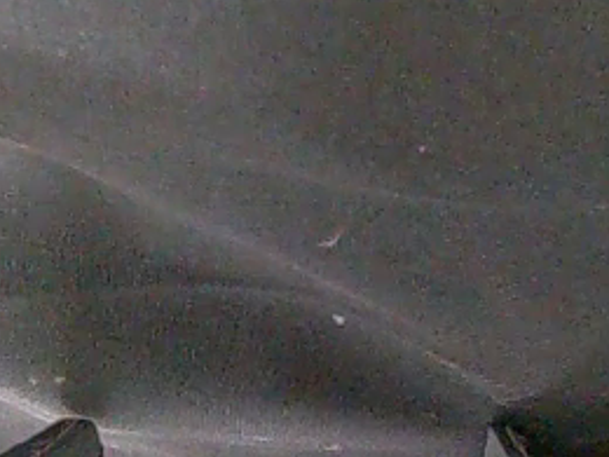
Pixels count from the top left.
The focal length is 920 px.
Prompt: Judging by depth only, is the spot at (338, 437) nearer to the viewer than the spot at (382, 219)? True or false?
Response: False.

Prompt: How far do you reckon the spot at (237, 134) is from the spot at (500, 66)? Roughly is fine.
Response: 0.03 metres.

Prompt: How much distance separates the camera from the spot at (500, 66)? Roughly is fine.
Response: 0.08 metres.

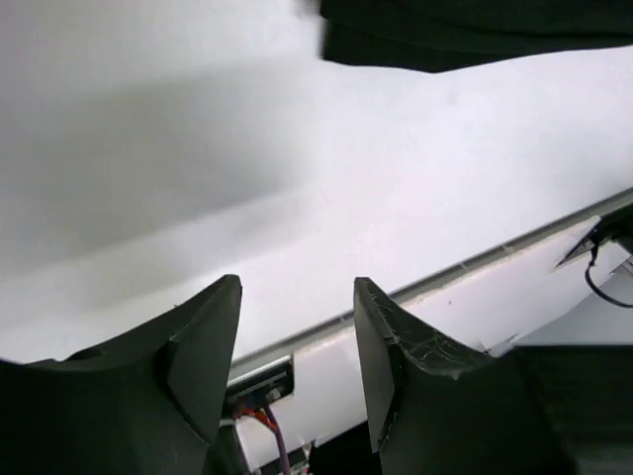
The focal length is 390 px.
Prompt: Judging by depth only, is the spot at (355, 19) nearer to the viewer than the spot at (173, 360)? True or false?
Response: False.

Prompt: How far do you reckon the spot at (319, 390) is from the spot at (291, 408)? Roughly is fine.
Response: 0.04 metres.

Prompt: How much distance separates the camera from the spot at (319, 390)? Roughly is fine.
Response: 0.49 metres.

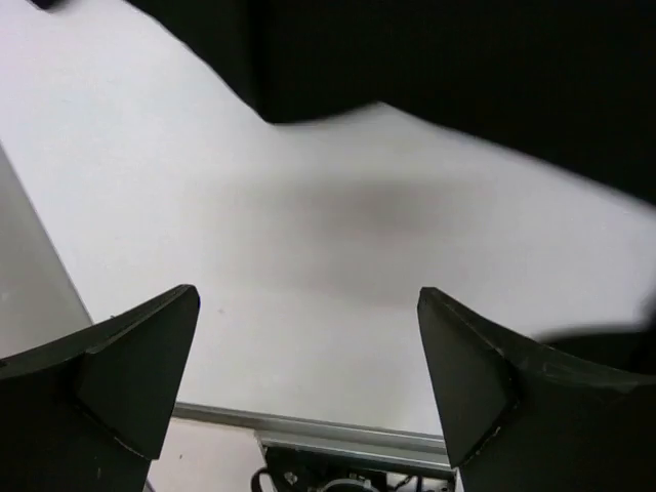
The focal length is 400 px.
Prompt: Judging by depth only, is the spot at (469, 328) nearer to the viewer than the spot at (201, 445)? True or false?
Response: True.

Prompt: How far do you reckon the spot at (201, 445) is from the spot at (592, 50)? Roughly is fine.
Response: 0.50 metres.

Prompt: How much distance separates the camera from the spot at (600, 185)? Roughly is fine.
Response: 0.22 metres.

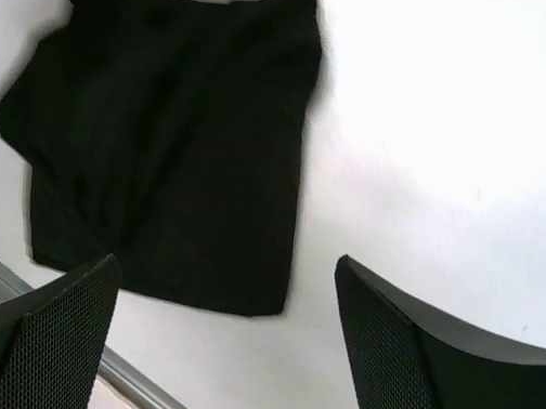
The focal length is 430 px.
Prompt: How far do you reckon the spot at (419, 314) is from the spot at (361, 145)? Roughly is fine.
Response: 0.25 metres.

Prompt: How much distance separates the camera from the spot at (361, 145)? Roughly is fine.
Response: 0.33 metres.

